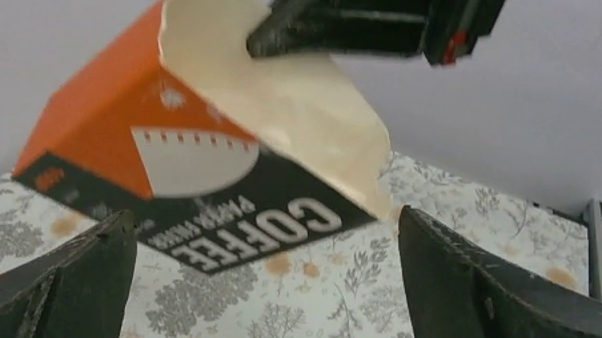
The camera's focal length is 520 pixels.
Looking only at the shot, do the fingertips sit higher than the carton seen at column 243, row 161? No.
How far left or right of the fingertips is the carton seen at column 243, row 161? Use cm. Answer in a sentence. Measured sideways from the fingers, the position of the carton seen at column 243, row 161 is 1.0 cm left.
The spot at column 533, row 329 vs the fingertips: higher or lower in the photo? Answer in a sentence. In the photo, the spot at column 533, row 329 appears lower than the fingertips.
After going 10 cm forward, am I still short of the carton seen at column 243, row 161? no
